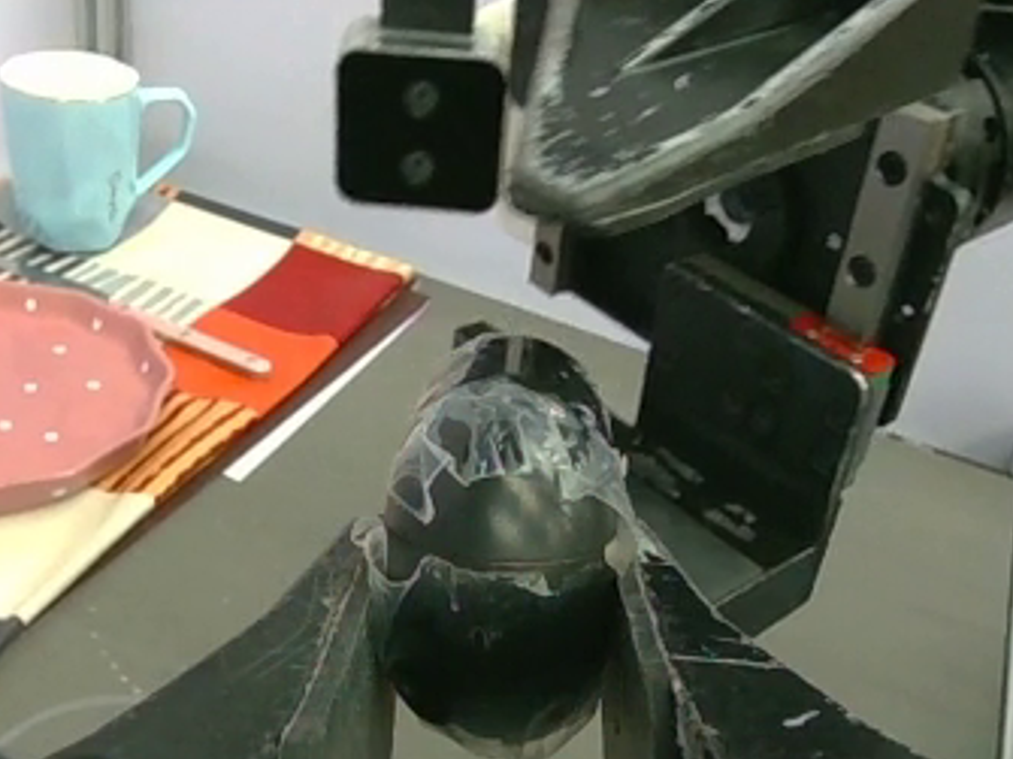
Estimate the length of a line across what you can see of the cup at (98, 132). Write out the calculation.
Physical span: about 12.2 cm
Edges: (98, 55), (98, 249)
Span in the image = 249 - 55 = 194 px
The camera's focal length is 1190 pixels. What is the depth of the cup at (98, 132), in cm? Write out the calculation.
Distance from the camera = focal length * physical span / span in the image = 1190 * 12.2 / 194 = 74.8 cm
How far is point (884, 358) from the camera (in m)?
0.212
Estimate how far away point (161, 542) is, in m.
0.557
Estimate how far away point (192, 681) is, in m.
0.094
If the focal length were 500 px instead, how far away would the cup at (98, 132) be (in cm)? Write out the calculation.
Distance from the camera = focal length * physical span / span in the image = 500 * 12.2 / 194 = 31.4 cm
